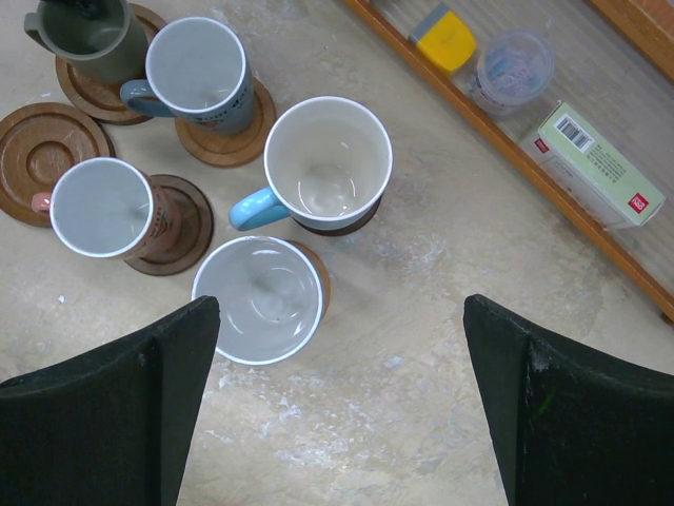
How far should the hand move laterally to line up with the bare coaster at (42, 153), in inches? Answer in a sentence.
Measured left/right from the fingertips, the bare coaster at (42, 153) sits 10.4 in left.
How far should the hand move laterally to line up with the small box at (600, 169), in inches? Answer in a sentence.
Measured left/right from the fingertips, the small box at (600, 169) sits 8.1 in right.
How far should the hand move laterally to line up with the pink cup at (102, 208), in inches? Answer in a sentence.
Measured left/right from the fingertips, the pink cup at (102, 208) sits 7.2 in left.
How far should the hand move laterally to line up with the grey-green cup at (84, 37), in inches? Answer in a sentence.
Measured left/right from the fingertips, the grey-green cup at (84, 37) sits 8.4 in left.
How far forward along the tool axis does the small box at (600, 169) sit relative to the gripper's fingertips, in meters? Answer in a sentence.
The fingertips would come level with the small box at (600, 169) after a forward move of 0.178 m.
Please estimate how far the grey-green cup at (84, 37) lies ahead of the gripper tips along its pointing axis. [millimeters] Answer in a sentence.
The approach depth from the fingertips to the grey-green cup at (84, 37) is about 275 mm.
